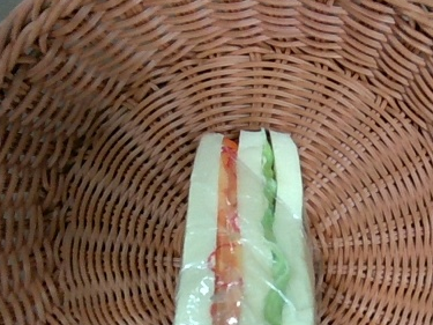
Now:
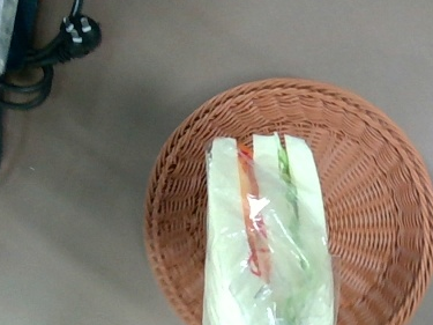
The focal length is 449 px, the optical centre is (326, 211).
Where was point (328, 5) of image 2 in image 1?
out of view
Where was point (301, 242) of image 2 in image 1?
moved
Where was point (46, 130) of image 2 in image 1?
out of view
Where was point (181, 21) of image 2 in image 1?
out of view
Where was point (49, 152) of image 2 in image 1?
out of view
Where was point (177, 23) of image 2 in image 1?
out of view
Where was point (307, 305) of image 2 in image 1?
moved
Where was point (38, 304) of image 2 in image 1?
out of view
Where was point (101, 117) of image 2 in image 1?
out of view
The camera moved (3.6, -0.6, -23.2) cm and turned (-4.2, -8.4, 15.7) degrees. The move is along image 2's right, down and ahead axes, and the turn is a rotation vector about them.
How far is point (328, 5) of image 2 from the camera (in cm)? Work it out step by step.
Same point in image 1: out of view, so can't triangulate
Estimated depth ≈ 45.0 cm
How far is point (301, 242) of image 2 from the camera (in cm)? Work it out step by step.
Same point in image 1: it moved, so can't triangulate
Estimated depth ≈ 16.6 cm
